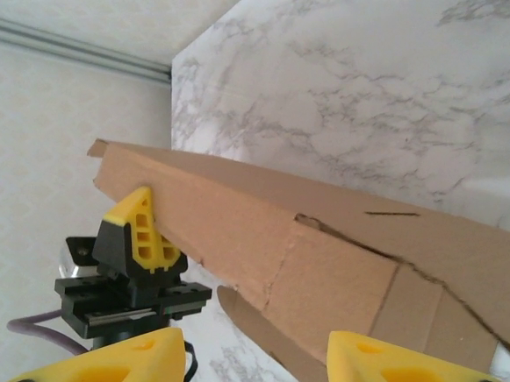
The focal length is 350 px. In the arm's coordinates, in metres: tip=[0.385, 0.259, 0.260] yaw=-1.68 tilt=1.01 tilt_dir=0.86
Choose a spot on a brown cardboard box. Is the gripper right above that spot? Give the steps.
Brown cardboard box: pixel (316, 258)
Where the gripper would land: (357, 322)
Offset right in the picture ~ -0.020 m
Offset up in the picture ~ 0.022 m
Picture right, in the arm's axes = (cos(yaw), sin(yaw)) = (cos(-1.68), sin(-1.68)) = (-0.109, -0.994)
Picture up, in the arm's axes = (-sin(yaw), cos(yaw)) = (0.994, -0.109)
Move = offset right * picture right + offset up * picture up = -0.020 * (-0.109, -0.994) + 0.022 * (0.994, -0.109) = (0.024, 0.017) m
Target = tip + move = (0.385, 0.259) + (0.024, 0.017) = (0.409, 0.276) m
Length of the move = sqrt(0.024**2 + 0.017**2) = 0.029 m
Lined up (within 0.02 m)? 0.029 >= 0.02, so no
